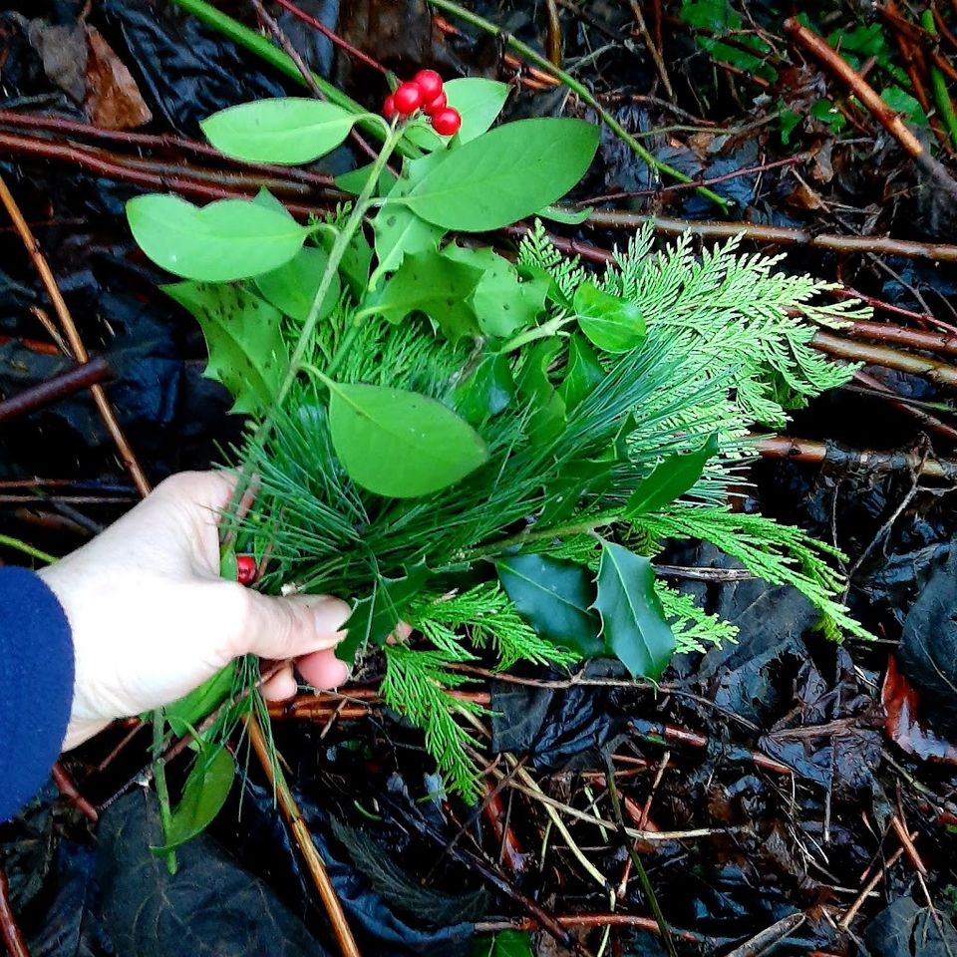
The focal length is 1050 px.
(1) From where this photo was taken, how far away is the leaf with holes @ (214, 236)?
Solution: about 0.406 m
(2) Please compute the straight-line distance between the gathered foliage bouquet @ (480, 406) and the green stem @ (311, 323).
Solution: about 0.076 m
(3) From the camera, how far is the green stem @ (311, 323)?
Solution: about 0.421 m
